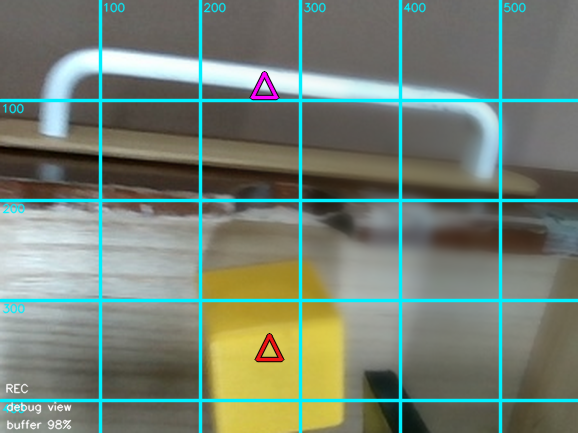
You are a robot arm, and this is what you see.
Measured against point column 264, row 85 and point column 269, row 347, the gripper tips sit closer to point column 269, row 347.
